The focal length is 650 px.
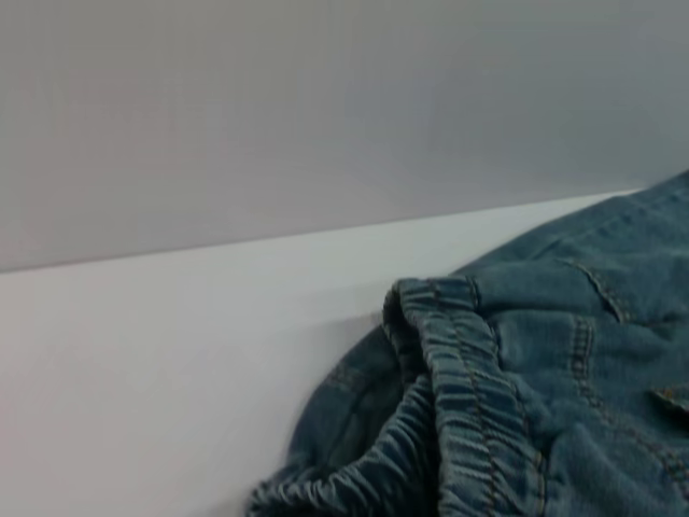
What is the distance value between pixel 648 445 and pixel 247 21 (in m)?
0.266

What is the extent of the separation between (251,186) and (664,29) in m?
0.274

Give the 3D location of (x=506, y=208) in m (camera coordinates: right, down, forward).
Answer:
(0.120, -0.038, 0.466)

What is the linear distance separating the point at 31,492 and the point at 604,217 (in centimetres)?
39.4

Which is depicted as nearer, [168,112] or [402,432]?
[402,432]

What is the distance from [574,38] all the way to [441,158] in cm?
10.2

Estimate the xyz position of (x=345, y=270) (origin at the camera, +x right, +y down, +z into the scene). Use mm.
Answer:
(5, 6, 392)

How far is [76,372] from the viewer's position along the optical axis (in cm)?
31.4

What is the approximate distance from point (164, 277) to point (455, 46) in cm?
20.5

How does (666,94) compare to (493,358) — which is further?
(666,94)

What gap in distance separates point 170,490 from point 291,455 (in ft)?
0.175

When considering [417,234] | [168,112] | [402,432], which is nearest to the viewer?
[402,432]

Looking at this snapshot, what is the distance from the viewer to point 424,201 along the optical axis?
434 millimetres

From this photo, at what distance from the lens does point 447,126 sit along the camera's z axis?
1.305 feet

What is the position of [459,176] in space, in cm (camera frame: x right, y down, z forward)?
(8.0, -5.6, 43.0)

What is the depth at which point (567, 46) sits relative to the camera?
39.1 centimetres

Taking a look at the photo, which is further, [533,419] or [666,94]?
[666,94]

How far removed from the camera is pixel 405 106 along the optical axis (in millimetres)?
375

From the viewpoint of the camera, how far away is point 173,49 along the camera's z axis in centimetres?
30.5

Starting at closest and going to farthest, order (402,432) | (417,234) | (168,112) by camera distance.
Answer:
1. (402,432)
2. (168,112)
3. (417,234)

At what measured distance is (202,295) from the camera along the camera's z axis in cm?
36.2

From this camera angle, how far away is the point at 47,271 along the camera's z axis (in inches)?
14.19

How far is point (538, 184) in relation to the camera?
46.6cm
